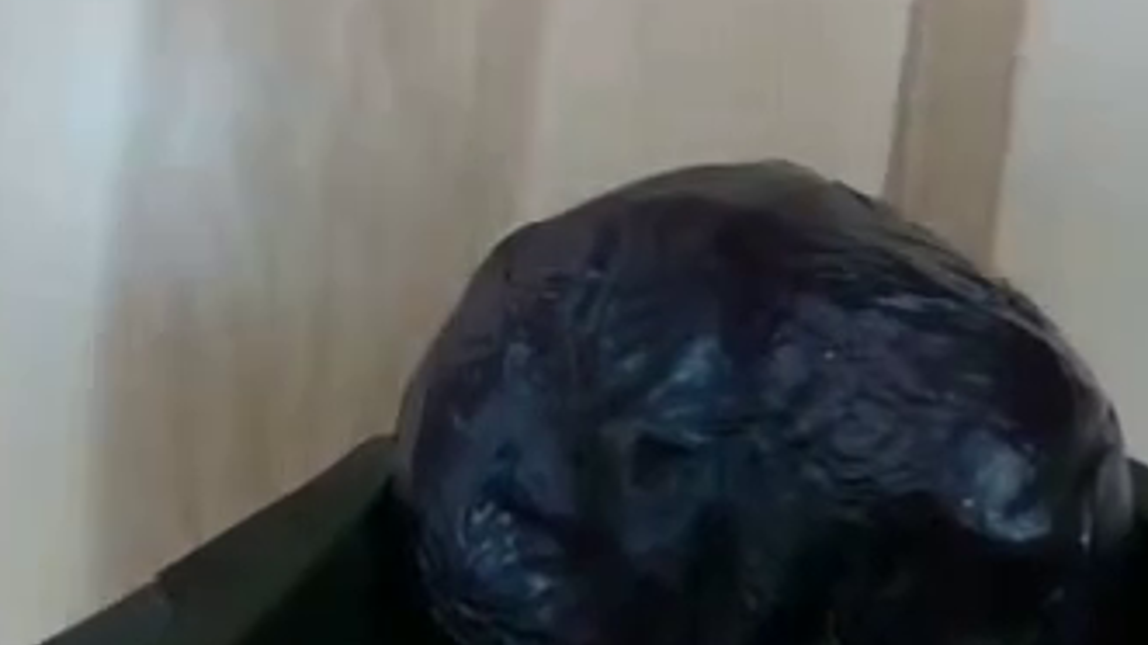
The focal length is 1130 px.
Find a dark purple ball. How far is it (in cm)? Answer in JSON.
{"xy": [764, 469], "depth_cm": 7.7}
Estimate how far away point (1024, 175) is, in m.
0.144
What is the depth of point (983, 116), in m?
0.142
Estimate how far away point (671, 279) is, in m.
0.082
